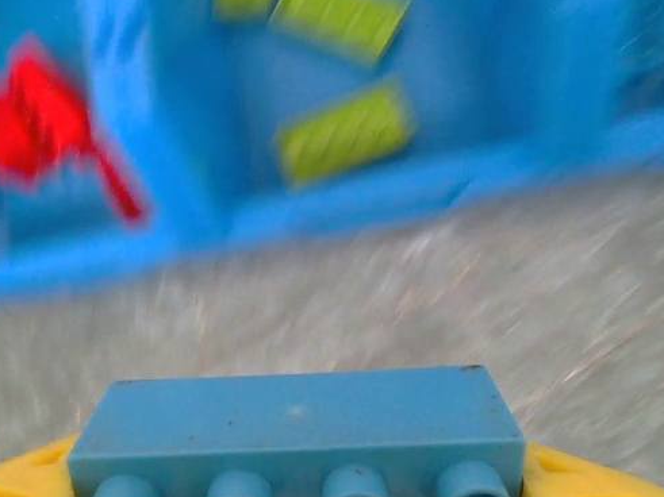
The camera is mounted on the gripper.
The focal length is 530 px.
Is the point at 487,151 in front of the point at 179,485, as seen from the camera? Return a boolean.
False

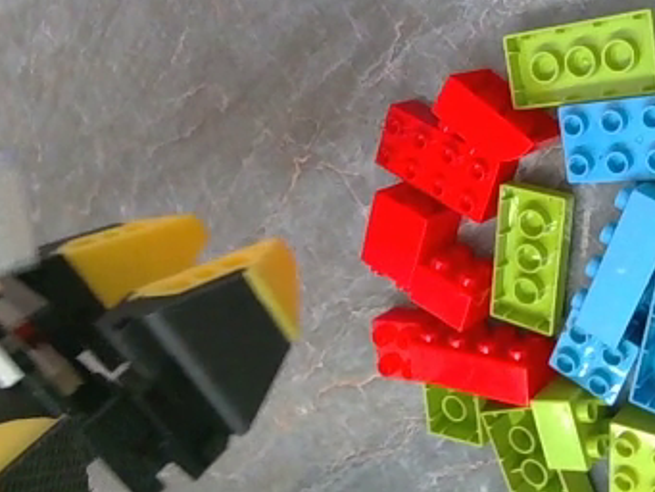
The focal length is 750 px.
Is the point at 143,239 in front of the point at 123,37, as seen from the camera? Return a boolean.
True

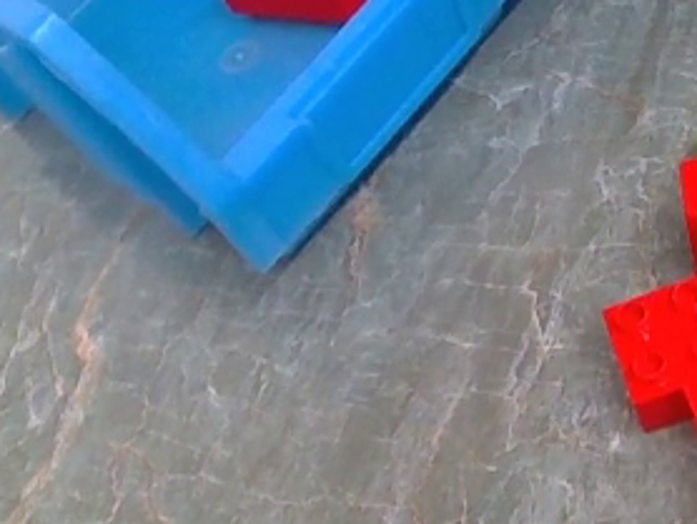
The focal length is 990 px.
Is the point at 452,31 in front of the point at 670,292, as seen from the camera? Return a boolean.
False

